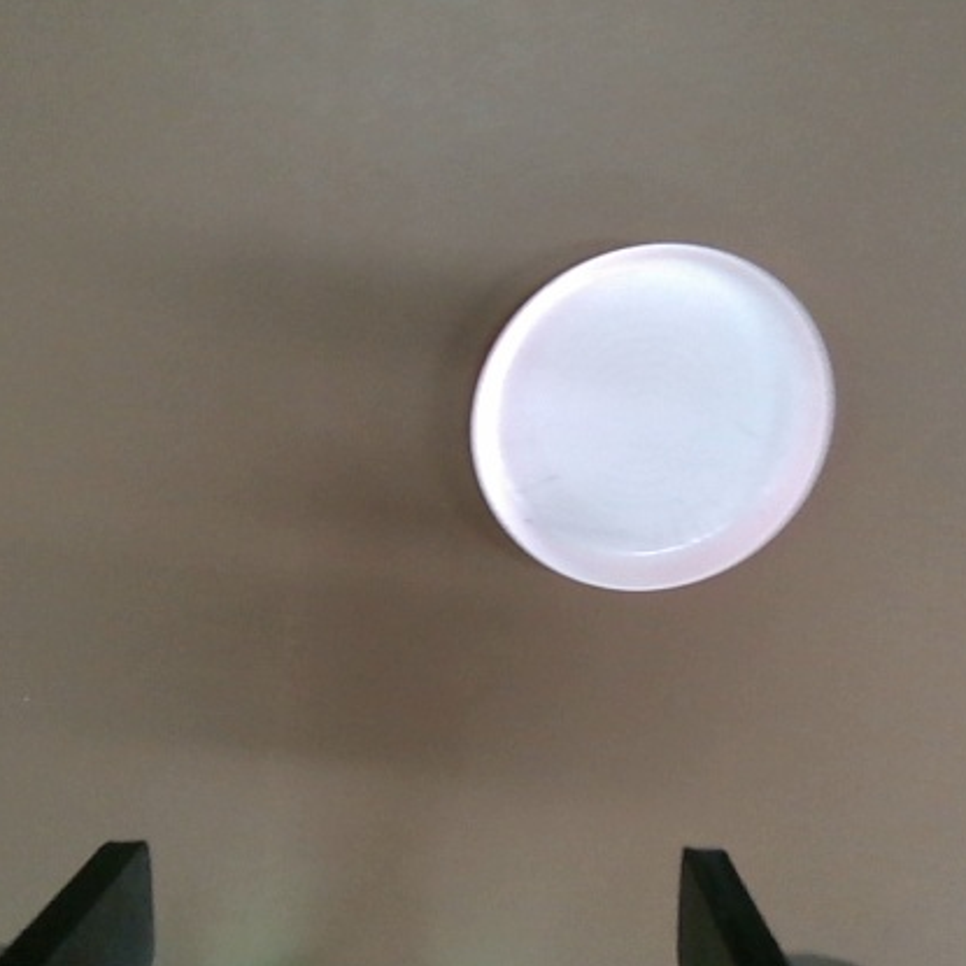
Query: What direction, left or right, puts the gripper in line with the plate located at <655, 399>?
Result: Right
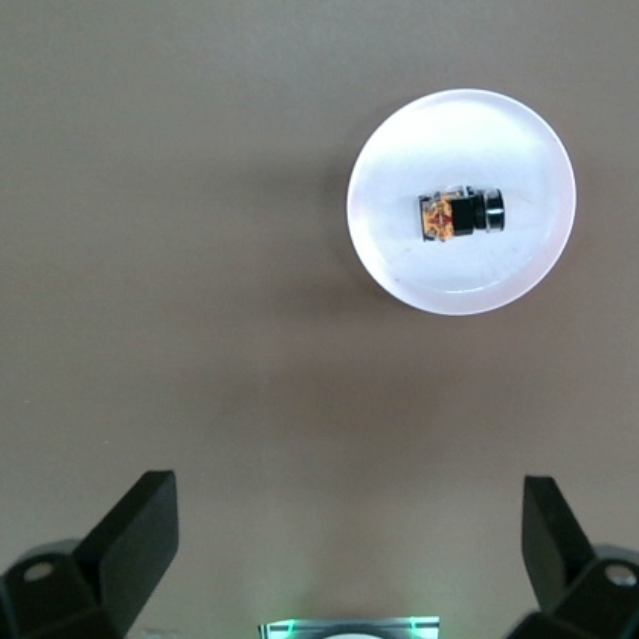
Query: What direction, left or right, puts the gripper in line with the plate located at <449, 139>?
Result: Right
